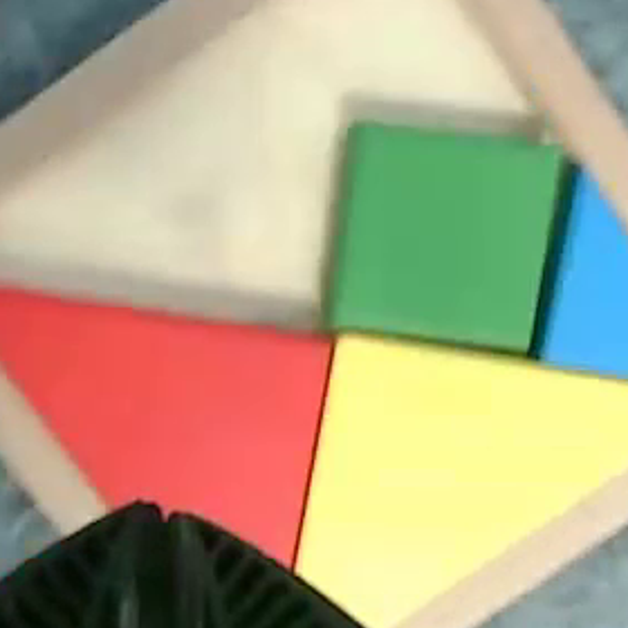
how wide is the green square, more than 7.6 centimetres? no
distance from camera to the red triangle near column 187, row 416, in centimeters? 17.6 centimetres
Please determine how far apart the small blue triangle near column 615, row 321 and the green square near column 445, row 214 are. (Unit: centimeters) 3.5 centimetres
